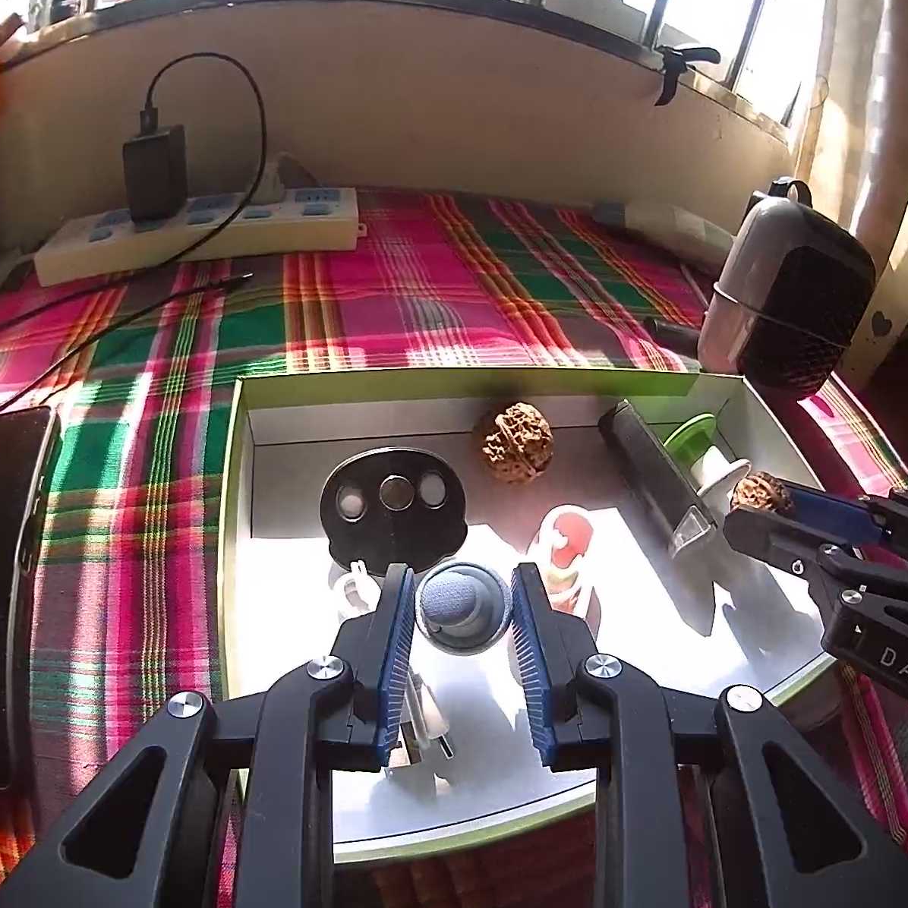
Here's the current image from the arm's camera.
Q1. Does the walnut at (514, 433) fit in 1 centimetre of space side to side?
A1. No.

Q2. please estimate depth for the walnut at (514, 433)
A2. Depth: 16.8 centimetres.

